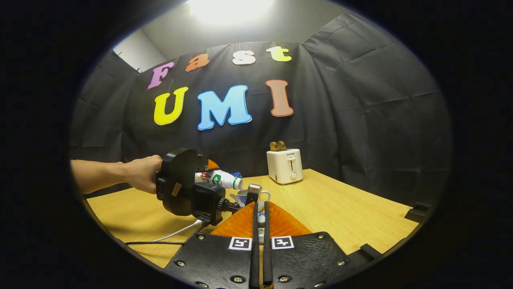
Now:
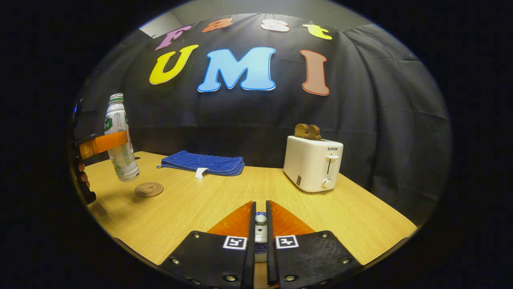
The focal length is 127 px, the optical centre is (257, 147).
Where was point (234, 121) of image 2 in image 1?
[228, 147]
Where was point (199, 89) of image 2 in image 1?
[199, 127]
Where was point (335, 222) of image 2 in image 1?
[297, 195]
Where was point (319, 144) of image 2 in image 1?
[282, 153]
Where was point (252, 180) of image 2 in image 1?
[248, 184]
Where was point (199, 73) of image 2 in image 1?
[195, 114]
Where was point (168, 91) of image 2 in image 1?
[173, 129]
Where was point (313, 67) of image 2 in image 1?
[277, 94]
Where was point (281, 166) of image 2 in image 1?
[267, 172]
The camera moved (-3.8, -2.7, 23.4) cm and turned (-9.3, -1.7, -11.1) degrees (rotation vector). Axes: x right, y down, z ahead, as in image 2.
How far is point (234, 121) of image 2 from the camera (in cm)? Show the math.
Same point in image 1: (228, 147)
Lens distortion: small
Corrected for the turn = (228, 147) rotated by (9.3, 1.7, 11.1) degrees = (234, 121)
Shift in x = 234 - 234 = 0 px, too small to triangulate
Depth by eye: about 53.3 cm
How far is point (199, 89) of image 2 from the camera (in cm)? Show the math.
Same point in image 1: (199, 127)
Lens distortion: too large to triangulate
Depth by eye: about 49.0 cm
